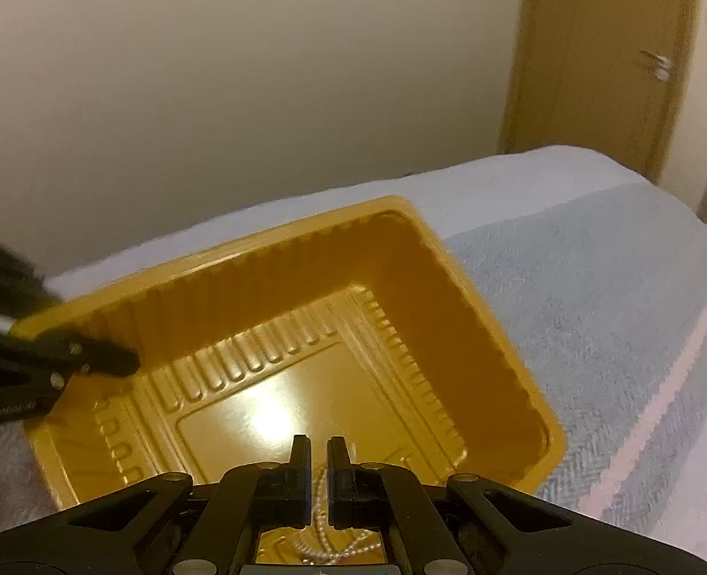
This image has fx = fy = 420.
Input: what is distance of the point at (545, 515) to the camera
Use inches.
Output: The camera is 2.7 inches from the point at (545, 515).
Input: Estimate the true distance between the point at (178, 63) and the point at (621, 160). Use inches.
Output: I get 76.8 inches.
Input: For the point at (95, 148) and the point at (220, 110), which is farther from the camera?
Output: Farther: the point at (220, 110)
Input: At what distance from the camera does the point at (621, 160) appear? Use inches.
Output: Its depth is about 69.6 inches.
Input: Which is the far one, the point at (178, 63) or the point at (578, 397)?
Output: the point at (178, 63)
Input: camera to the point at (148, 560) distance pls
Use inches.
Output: 2.1 inches from the camera.
